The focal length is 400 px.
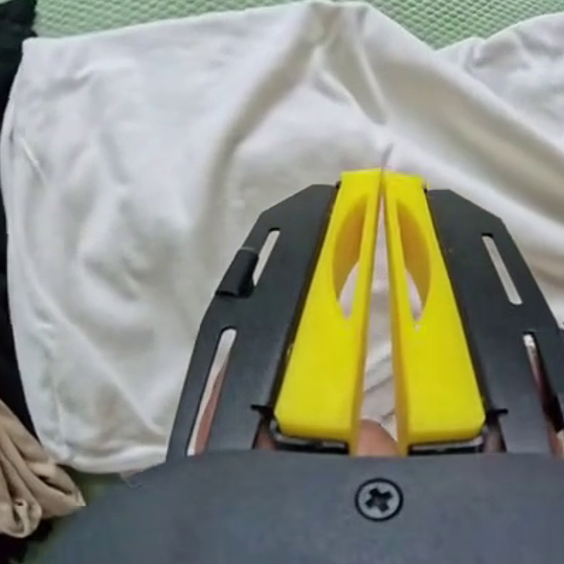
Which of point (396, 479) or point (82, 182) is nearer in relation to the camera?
point (396, 479)

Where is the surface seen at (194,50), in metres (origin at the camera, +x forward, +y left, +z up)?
(0.274, 0.075, 0.171)

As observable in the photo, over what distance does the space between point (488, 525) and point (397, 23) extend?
0.340m

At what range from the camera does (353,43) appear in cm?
27.5

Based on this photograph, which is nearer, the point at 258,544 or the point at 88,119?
the point at 258,544

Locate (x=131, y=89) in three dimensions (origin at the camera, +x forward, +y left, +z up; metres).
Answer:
(0.271, 0.119, 0.134)

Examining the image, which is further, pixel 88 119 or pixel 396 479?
pixel 88 119

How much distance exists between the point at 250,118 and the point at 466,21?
213 millimetres

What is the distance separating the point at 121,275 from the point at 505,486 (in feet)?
0.860

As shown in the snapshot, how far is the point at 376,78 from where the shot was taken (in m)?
0.278

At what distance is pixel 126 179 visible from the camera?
0.266m

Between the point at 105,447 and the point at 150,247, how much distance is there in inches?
5.77

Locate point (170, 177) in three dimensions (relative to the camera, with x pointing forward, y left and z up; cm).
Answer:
(27.0, 7.9, 6.8)

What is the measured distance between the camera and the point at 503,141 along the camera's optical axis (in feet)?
0.916

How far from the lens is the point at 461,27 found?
0.275 metres

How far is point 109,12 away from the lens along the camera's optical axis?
0.909ft

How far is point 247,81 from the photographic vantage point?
0.277 m

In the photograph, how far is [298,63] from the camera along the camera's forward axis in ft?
0.909

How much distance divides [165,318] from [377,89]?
232mm

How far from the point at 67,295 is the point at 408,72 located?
30.3 centimetres

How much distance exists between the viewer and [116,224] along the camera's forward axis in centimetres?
26.6
